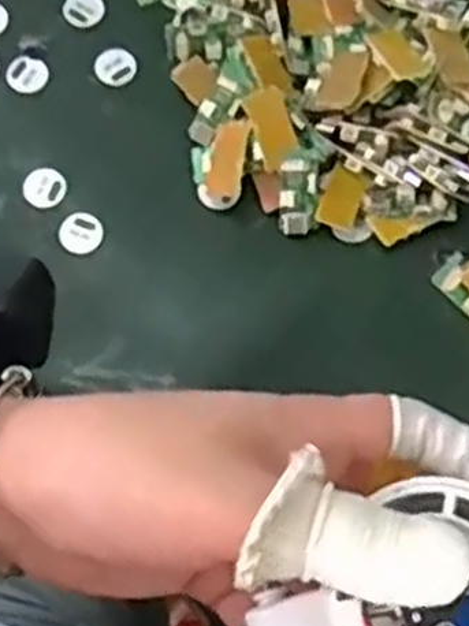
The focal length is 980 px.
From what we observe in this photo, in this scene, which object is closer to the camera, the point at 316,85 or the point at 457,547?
the point at 457,547

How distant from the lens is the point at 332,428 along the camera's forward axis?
0.28 m

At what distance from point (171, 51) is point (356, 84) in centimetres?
7.9

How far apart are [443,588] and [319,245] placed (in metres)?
0.18

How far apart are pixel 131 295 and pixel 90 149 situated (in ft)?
0.23

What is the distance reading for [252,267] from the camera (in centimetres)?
38.7

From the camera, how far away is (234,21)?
412mm

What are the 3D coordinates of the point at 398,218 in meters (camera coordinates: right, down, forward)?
(0.063, -0.036, 0.381)

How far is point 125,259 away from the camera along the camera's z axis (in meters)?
0.39

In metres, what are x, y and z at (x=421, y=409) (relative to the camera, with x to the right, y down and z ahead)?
(0.057, 0.029, 0.297)

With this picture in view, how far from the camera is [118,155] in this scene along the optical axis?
1.340 feet

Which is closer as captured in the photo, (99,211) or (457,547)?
(457,547)

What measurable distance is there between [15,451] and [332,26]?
0.24m

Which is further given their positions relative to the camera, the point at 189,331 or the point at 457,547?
the point at 189,331

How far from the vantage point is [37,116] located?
1.359 feet

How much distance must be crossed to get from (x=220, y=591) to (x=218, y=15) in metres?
0.24

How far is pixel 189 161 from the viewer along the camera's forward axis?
0.40m

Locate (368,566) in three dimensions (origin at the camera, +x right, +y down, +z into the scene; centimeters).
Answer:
(3.3, 6.2, 24.0)

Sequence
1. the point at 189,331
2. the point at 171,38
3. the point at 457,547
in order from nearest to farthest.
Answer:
1. the point at 457,547
2. the point at 189,331
3. the point at 171,38

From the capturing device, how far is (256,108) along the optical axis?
0.40m

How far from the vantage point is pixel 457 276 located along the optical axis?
376 mm

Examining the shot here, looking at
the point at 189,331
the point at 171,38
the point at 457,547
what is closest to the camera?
the point at 457,547
